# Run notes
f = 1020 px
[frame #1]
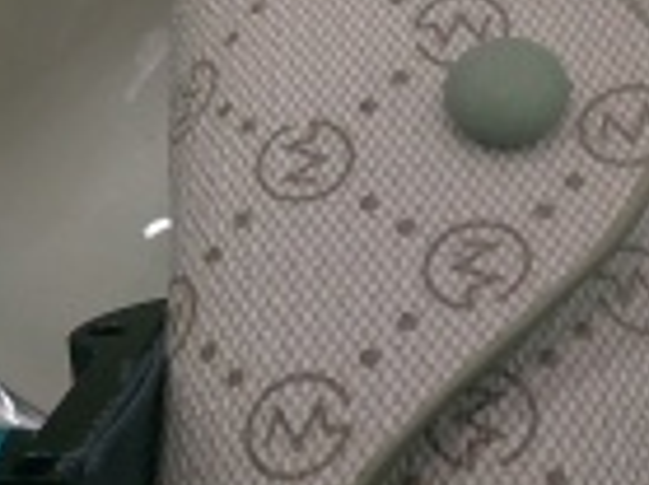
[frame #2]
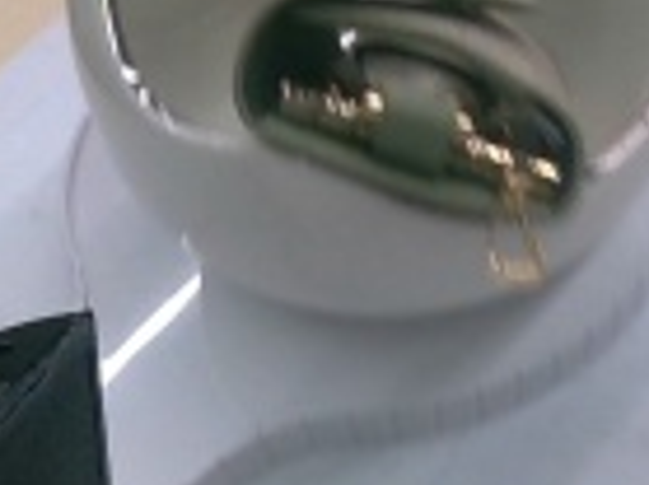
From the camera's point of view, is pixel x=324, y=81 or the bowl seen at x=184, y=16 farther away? The bowl seen at x=184, y=16, by depth.
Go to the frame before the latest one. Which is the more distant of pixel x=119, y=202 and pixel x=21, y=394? pixel x=119, y=202
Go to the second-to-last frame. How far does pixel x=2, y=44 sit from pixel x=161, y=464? About 83 mm, straight-line.
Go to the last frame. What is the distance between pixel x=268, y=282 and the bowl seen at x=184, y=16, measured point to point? Close to 68 mm.
